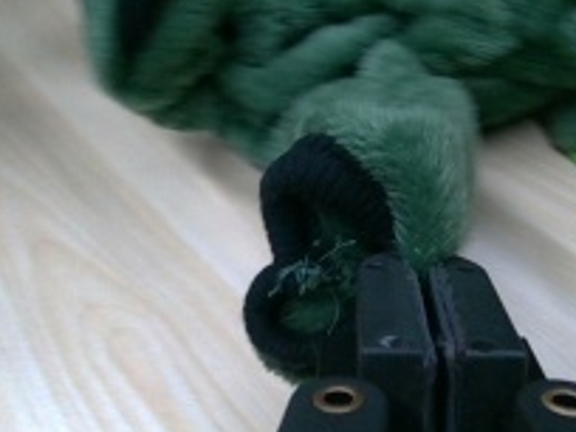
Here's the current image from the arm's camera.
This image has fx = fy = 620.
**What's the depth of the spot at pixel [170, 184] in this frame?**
227 mm.

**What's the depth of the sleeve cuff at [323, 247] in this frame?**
123 mm.

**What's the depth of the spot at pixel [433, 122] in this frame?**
150 mm.

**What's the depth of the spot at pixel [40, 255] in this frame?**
216 mm.

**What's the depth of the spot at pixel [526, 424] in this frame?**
61 mm.

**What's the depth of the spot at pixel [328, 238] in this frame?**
124 mm.

